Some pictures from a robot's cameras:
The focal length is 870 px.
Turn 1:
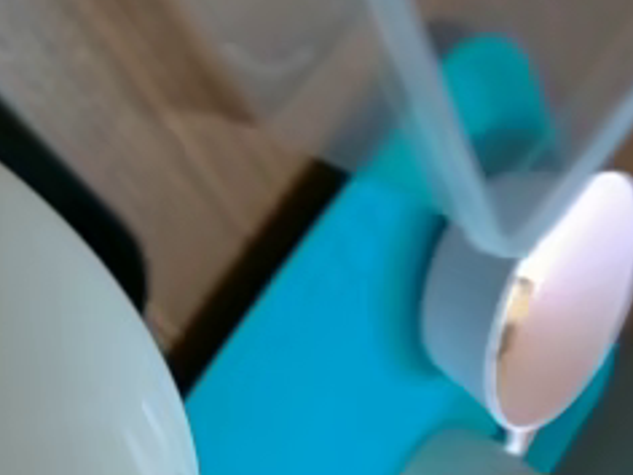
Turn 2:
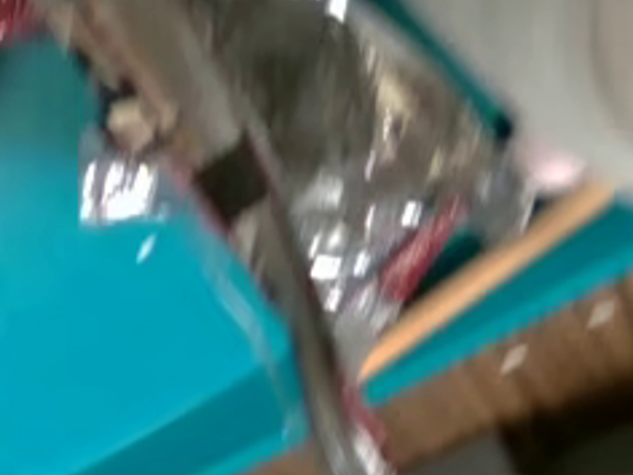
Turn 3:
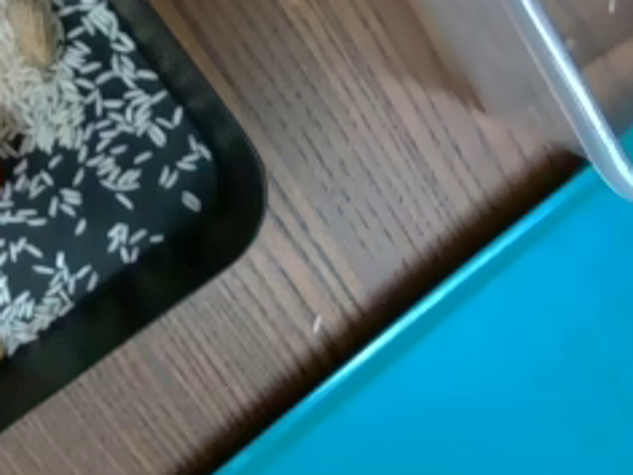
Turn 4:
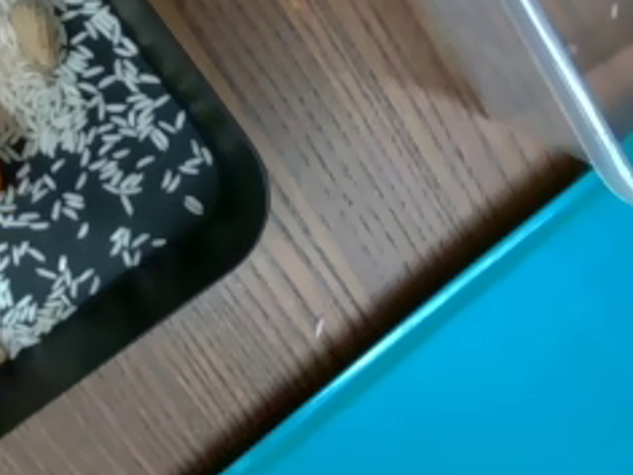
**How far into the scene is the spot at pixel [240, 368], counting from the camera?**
299 mm

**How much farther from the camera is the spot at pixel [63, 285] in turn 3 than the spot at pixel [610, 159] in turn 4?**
78 mm

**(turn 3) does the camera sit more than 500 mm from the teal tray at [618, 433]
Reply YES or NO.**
NO

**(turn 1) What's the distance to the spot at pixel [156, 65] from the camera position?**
257 mm

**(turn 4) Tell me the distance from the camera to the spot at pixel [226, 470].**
295 mm

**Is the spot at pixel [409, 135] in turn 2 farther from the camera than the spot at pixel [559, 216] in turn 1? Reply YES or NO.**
NO

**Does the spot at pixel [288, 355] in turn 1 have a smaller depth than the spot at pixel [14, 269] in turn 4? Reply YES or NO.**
NO

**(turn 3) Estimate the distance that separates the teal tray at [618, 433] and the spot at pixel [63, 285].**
205 mm

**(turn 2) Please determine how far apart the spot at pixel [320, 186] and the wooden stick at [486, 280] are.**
61 mm

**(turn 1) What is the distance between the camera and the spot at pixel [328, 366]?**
362 mm

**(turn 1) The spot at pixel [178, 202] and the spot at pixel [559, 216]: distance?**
114 mm

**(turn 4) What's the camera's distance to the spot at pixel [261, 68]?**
279 mm

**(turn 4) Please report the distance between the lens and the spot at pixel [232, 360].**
298 mm

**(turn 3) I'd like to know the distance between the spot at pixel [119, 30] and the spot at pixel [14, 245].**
76 mm

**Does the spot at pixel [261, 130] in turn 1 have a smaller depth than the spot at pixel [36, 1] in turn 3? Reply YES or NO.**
NO

